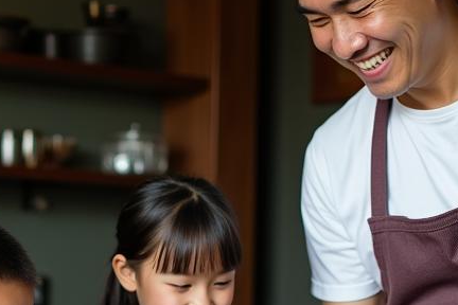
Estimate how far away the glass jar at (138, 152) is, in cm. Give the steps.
Endpoints: (102, 153), (167, 153)
True size ≈ 25.4 cm
Apparent size = 167 − 102 = 65 px
Focal length ≈ 1410 px
Depth = focal length × true size / apparent size = 1410 × 25.4 / 65 = 551.0 cm
